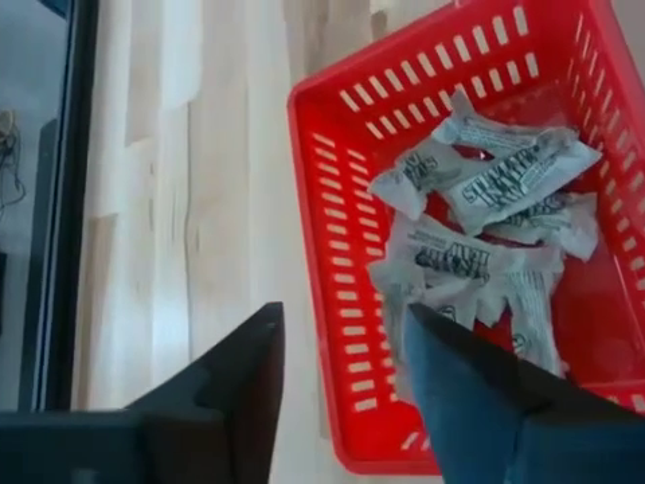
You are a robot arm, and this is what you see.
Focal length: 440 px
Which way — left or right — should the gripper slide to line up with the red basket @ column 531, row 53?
right
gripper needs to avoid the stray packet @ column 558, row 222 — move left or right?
left
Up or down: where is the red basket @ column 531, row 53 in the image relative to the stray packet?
up
